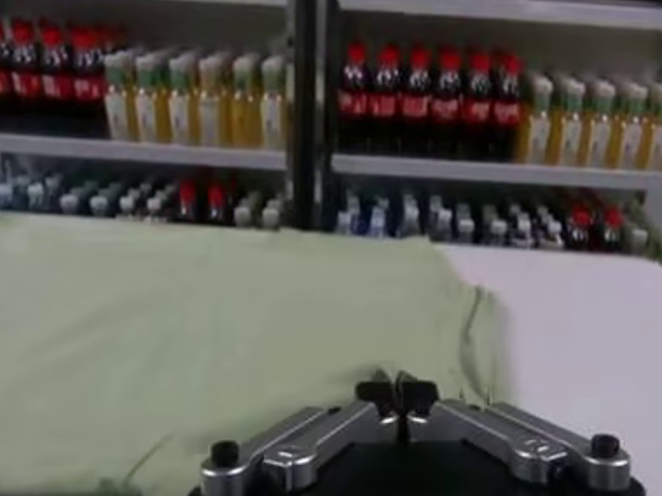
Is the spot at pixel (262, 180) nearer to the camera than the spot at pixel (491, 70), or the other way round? The spot at pixel (491, 70)
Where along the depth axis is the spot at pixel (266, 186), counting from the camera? About 1.59 m
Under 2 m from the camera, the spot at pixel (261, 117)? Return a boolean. True
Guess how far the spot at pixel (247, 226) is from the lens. About 1.46 m
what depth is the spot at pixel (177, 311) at About 0.51 m
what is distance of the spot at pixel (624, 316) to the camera About 0.52 m
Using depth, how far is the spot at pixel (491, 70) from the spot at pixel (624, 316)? About 0.93 m
